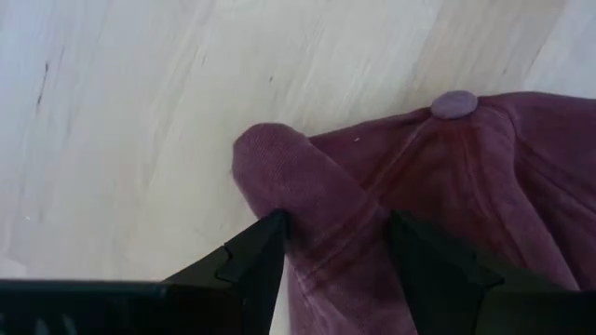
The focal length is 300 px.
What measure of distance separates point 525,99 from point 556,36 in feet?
0.129

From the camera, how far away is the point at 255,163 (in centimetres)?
11.7

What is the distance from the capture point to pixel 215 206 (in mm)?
144

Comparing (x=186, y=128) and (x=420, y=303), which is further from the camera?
(x=186, y=128)

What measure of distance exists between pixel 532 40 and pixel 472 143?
6.1 cm

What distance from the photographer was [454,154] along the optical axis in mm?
115

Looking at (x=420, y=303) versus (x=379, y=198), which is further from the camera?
(x=379, y=198)

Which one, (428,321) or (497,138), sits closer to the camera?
(428,321)

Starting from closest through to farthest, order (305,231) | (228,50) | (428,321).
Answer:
(428,321)
(305,231)
(228,50)

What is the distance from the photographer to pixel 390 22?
0.132 m

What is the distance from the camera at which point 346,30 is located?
0.436 ft

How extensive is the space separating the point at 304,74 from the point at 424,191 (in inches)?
2.82

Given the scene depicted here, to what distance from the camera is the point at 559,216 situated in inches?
4.28

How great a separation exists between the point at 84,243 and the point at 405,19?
0.186m

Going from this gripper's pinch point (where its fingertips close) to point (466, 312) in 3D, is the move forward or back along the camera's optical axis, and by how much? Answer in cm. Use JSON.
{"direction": "back", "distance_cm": 5.2}

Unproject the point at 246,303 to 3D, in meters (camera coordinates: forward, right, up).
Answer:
(0.066, -0.012, -0.029)

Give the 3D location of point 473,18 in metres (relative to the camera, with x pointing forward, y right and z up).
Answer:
(0.130, 0.075, 0.066)

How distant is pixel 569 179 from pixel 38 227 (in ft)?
0.768

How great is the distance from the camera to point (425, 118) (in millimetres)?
125

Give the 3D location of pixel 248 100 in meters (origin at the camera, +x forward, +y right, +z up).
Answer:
(0.138, -0.024, 0.032)

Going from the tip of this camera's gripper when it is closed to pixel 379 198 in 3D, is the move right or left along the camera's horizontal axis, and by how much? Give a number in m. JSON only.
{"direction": "right", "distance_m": 0.022}

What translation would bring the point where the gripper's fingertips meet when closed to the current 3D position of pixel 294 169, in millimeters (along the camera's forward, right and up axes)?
(1, -12, 19)

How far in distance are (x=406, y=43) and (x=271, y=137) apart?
7.4 cm

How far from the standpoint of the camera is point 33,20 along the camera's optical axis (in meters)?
0.138

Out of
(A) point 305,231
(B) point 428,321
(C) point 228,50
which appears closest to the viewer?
(B) point 428,321

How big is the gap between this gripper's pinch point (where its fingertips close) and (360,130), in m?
0.044

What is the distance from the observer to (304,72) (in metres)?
0.136
